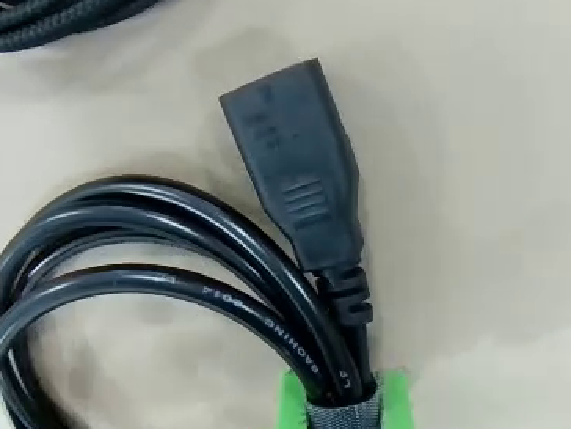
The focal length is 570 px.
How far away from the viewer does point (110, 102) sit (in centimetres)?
14.1

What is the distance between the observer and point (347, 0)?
0.13 m

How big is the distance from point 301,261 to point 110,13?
72 mm

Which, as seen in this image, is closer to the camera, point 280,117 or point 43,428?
point 280,117

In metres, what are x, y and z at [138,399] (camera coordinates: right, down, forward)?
(-0.049, 0.059, 0.175)

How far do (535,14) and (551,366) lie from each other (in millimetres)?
101

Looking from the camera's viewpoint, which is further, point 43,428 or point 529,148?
point 43,428

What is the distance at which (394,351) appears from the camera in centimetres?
15.7

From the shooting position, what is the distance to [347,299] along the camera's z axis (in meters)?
0.13

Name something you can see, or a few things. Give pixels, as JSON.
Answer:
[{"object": "thick black cable coil", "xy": [115, 330]}]

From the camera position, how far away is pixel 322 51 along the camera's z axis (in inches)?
5.14

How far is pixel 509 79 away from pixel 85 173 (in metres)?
0.11

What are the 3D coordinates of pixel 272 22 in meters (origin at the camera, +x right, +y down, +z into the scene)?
(-0.004, -0.045, 0.130)

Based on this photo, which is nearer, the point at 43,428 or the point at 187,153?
the point at 187,153

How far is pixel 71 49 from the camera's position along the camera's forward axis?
0.14 meters

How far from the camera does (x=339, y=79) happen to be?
5.21 inches

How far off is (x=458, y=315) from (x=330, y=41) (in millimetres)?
81

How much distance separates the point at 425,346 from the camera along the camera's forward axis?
15.5 cm
